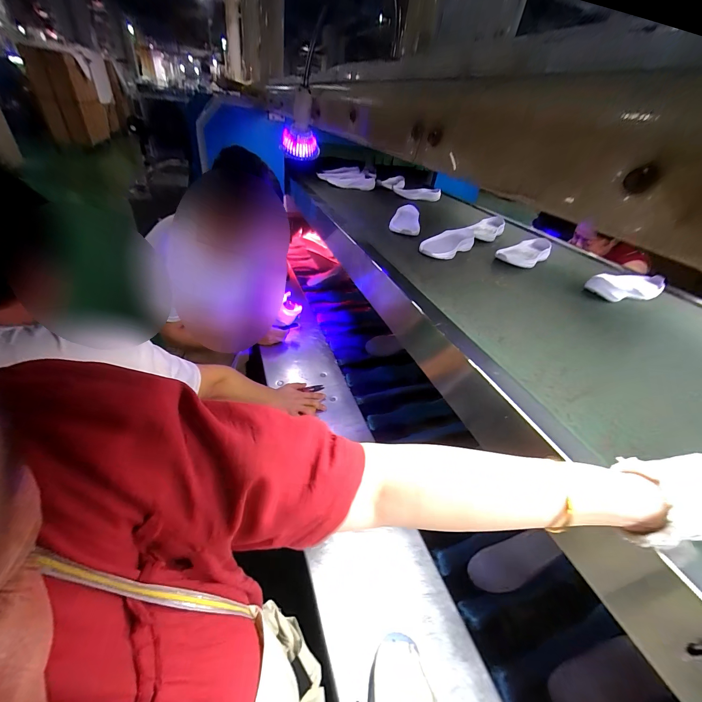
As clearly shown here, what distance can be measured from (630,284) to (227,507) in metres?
1.008

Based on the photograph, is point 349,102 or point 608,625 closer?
point 349,102

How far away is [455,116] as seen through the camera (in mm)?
282

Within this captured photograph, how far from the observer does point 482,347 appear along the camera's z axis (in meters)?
0.491

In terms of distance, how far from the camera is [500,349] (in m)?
0.492

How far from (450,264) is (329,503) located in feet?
2.414

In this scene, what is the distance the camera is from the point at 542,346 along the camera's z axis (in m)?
0.517

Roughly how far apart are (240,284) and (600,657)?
124.1 cm

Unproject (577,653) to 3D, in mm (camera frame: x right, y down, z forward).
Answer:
(412, 550, 565)

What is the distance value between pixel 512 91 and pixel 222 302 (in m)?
1.046

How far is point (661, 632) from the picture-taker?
0.471m

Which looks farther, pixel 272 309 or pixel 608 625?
pixel 272 309

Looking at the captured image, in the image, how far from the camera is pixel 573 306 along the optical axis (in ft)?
2.156

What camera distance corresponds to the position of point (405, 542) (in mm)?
641

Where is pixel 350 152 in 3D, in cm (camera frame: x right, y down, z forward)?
(-0.1, -97.8, 153.3)

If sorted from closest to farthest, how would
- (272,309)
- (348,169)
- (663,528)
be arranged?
(663,528)
(272,309)
(348,169)

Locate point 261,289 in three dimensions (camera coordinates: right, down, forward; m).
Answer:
(-0.310, -0.214, 1.077)

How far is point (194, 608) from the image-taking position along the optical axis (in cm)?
20.0

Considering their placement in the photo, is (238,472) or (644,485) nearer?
(238,472)

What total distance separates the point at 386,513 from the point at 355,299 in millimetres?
1391

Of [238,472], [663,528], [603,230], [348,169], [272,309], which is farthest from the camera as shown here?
[348,169]

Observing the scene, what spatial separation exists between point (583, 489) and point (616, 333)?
0.515 m

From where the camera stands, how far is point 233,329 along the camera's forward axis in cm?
116.3
